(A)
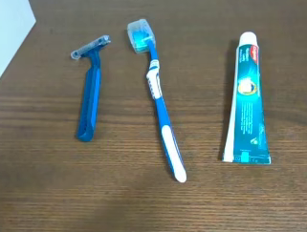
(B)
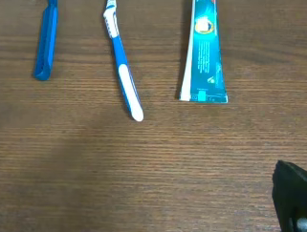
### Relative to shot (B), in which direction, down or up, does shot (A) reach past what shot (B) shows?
Up.

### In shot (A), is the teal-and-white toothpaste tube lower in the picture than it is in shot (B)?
Yes.

